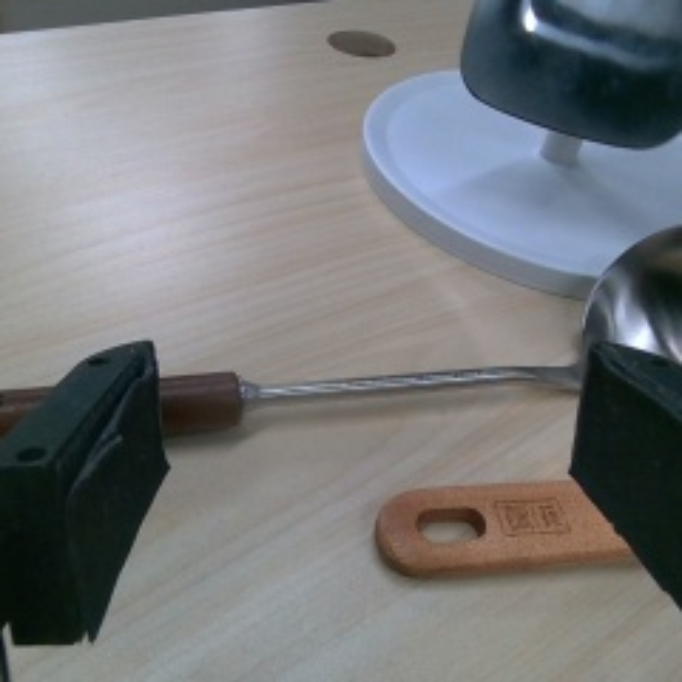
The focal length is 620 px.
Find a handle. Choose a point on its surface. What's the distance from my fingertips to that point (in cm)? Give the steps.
Where the fingertips would meet: at (363, 376), depth ≈ 11.2 cm
Handle: at (538, 524), depth ≈ 17.4 cm
Forward = object depth - fingertip depth = 17.4 - 11.2 = 6.2 cm
Right of the fingertips ≈ 5.6 cm
Down from the fingertips ≈ 4.6 cm
Distance = √(forward² + right² + down²) = √(6.2² + 5.6² + 4.6²) = 9.5 cm
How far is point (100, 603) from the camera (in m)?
0.074
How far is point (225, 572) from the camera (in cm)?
16.4
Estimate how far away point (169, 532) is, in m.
0.170
